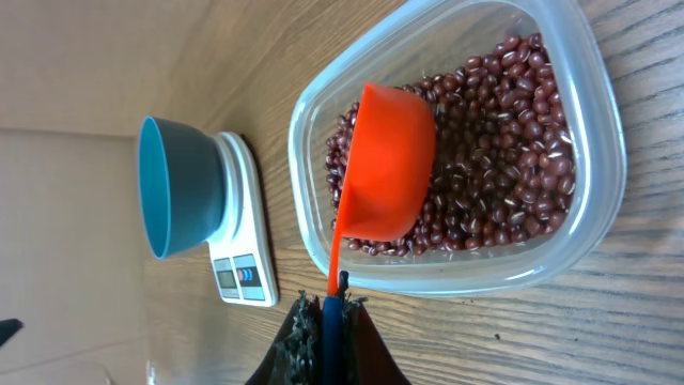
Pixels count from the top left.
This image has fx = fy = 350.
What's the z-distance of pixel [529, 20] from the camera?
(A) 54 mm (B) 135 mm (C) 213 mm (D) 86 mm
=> B
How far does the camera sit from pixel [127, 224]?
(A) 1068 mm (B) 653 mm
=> A
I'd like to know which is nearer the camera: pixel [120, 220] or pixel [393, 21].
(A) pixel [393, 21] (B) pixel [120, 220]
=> A
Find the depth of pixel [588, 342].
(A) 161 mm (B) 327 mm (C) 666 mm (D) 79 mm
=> A
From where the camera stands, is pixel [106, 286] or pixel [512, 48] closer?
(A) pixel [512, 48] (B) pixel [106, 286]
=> A
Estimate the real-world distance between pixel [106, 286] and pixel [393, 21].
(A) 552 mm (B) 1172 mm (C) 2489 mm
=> B
